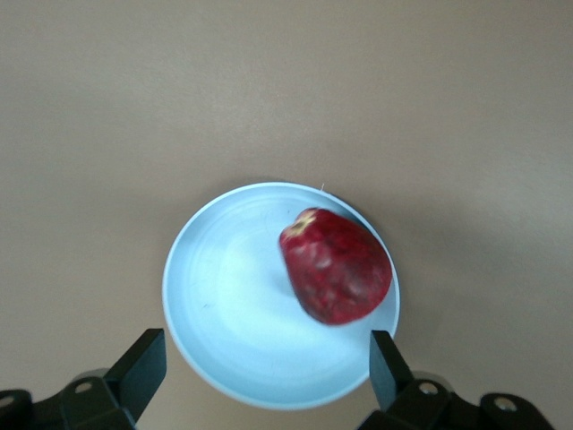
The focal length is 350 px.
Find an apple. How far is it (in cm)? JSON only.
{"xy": [338, 268], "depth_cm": 21.4}
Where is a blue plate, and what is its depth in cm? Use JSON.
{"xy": [239, 326], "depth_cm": 31.8}
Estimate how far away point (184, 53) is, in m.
0.291
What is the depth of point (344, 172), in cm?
29.2
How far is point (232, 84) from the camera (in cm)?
29.0
